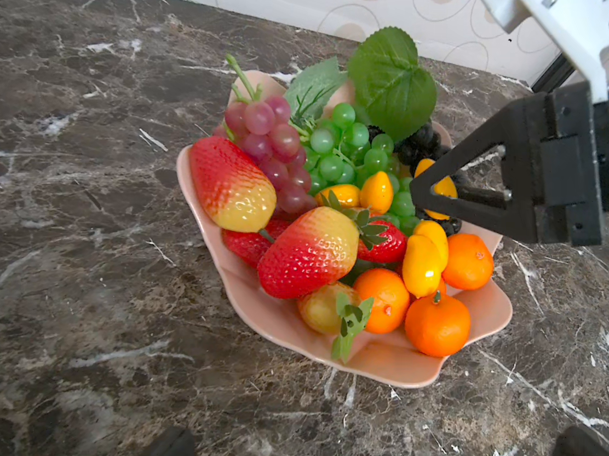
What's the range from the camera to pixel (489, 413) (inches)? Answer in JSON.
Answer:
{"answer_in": 10.7}
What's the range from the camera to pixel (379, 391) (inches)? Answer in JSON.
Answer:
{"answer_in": 10.2}
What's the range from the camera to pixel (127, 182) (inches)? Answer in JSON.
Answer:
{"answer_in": 11.6}
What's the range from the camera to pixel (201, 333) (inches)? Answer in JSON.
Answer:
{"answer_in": 9.9}
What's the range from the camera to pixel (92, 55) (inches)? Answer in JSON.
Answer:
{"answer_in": 13.7}
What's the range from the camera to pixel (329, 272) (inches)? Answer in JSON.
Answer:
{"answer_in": 8.1}
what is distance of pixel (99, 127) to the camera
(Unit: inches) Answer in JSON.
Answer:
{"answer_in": 12.3}
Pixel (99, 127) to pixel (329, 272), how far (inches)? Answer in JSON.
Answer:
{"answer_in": 8.6}
